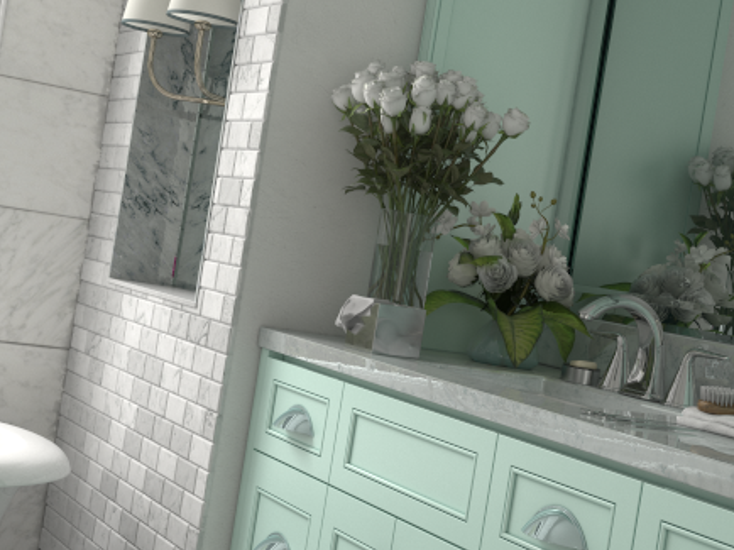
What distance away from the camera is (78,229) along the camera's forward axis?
448 centimetres

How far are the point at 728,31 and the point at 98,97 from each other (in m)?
2.00

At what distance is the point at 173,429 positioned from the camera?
3649 millimetres

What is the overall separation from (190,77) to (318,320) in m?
1.10

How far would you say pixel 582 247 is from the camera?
142 inches

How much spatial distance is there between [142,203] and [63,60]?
0.51m

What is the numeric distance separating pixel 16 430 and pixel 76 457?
1.43 ft

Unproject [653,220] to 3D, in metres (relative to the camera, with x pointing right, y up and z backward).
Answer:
(0.65, 0.12, -3.37)

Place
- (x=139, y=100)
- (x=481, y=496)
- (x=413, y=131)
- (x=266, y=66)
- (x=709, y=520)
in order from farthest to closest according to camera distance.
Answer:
(x=139, y=100)
(x=266, y=66)
(x=413, y=131)
(x=481, y=496)
(x=709, y=520)

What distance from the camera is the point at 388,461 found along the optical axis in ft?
9.35

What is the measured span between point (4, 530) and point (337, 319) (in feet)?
5.70

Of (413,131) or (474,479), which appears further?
(413,131)

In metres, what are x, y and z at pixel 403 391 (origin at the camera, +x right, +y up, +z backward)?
(0.07, -0.22, -2.81)

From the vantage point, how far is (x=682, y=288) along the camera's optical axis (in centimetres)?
325

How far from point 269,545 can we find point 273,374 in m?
0.39

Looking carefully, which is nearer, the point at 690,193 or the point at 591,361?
the point at 690,193

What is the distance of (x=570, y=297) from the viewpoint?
11.1 feet

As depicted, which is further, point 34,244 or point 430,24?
point 34,244

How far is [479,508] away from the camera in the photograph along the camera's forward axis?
8.29ft

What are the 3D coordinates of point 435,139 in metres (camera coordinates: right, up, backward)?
(0.15, 0.29, -3.25)

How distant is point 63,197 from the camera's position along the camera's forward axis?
14.6 ft

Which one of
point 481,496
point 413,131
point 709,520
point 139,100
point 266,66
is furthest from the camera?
point 139,100

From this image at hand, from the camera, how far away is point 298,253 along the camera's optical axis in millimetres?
3475
